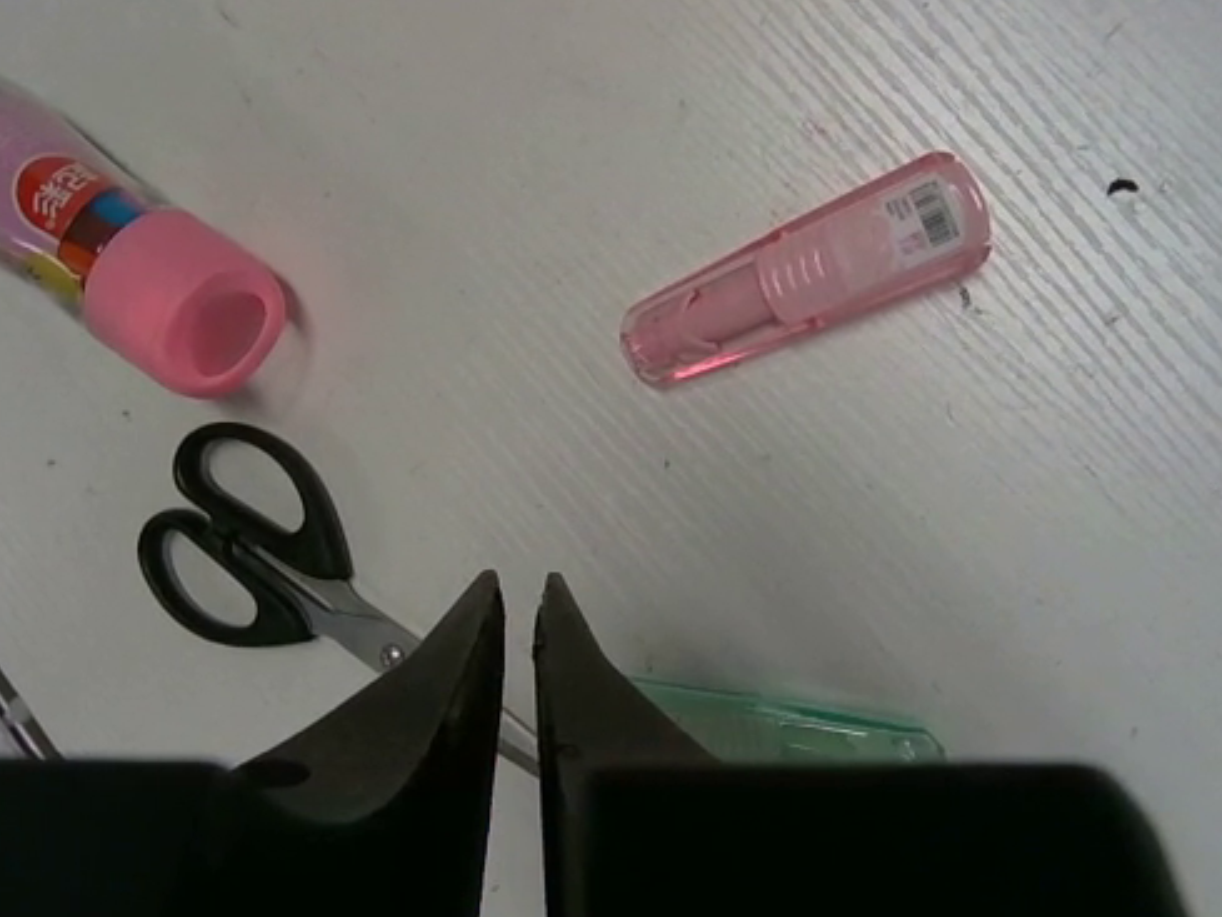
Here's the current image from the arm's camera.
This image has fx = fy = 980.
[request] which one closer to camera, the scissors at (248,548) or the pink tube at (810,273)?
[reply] The pink tube is the nearer one.
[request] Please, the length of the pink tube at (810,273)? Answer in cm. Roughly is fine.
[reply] Around 9 cm, longest side.
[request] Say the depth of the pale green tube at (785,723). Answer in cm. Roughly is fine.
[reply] I'd say 23 cm.
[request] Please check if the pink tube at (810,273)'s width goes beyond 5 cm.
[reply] Nope.
